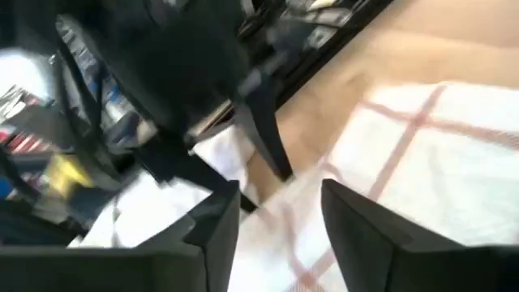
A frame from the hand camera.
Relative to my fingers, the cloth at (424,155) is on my right.
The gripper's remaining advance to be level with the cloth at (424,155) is 49 millimetres.
